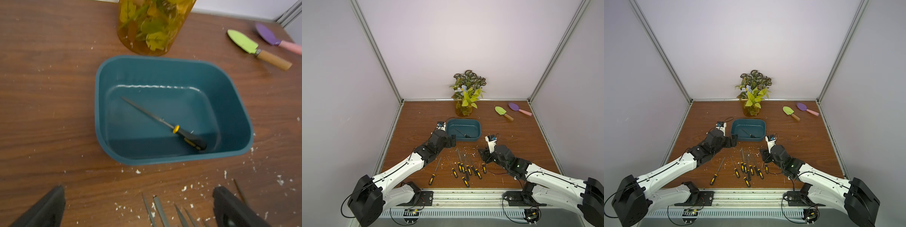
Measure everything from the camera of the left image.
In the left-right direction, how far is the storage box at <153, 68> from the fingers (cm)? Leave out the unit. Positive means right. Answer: 3.2
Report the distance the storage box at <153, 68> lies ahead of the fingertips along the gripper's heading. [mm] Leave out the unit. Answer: 218
